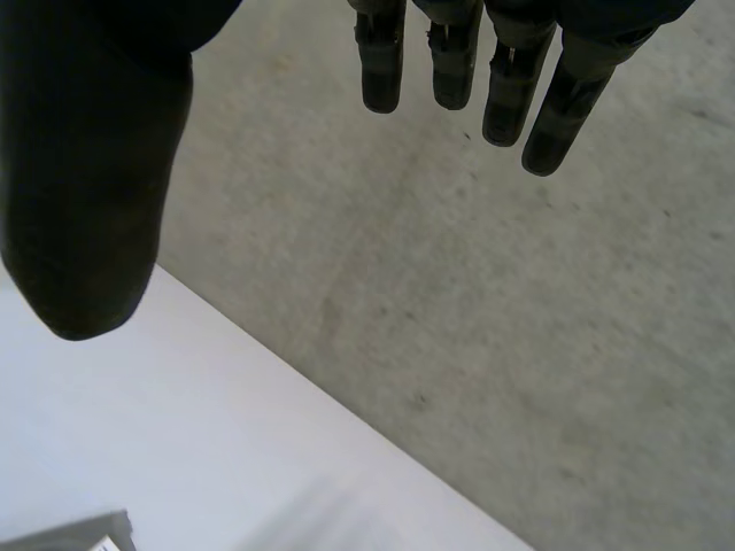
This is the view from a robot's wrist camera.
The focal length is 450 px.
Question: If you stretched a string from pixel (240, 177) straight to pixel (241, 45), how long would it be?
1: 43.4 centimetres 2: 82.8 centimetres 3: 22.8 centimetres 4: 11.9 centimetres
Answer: 3: 22.8 centimetres

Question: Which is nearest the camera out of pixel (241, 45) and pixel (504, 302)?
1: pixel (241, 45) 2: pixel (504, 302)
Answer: 2: pixel (504, 302)

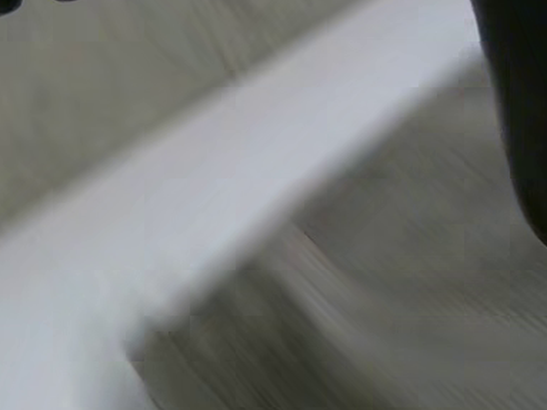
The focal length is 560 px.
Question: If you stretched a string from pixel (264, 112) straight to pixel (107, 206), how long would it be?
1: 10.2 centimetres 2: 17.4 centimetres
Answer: 2: 17.4 centimetres

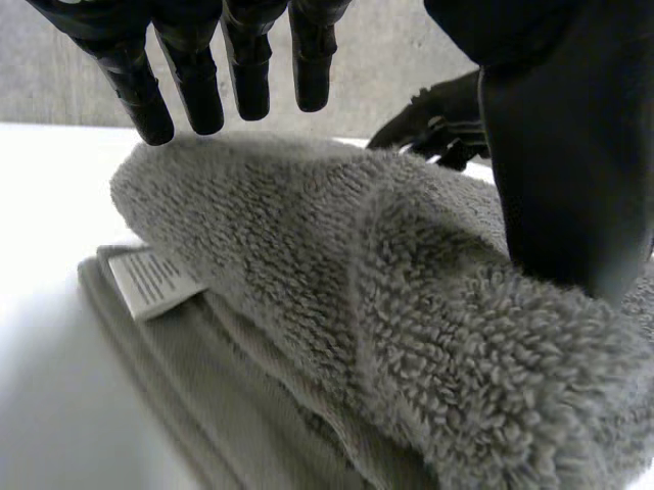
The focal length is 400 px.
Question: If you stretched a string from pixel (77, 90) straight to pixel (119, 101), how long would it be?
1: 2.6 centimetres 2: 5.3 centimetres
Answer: 2: 5.3 centimetres

